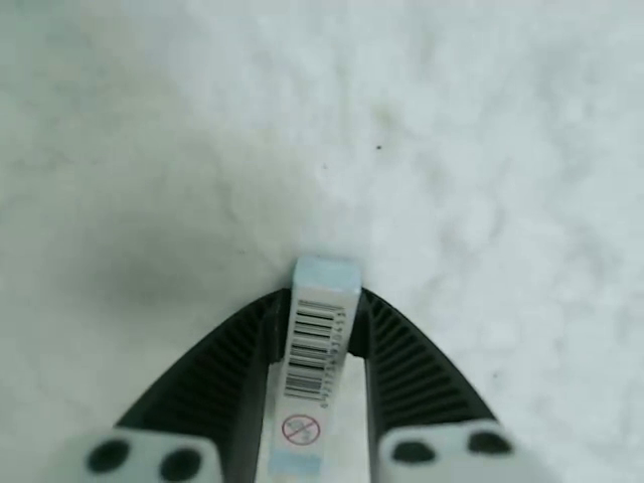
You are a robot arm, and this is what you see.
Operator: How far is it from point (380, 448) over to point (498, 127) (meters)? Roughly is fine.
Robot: approx. 0.10 meters
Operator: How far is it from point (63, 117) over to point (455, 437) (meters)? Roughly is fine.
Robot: approx. 0.13 meters
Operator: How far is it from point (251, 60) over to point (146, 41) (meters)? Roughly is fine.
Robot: approx. 0.03 meters
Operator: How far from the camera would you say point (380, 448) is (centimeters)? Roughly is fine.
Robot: approx. 8 centimeters
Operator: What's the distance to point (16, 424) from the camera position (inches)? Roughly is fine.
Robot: approx. 6 inches
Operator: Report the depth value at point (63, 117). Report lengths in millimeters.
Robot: approx. 131 millimeters
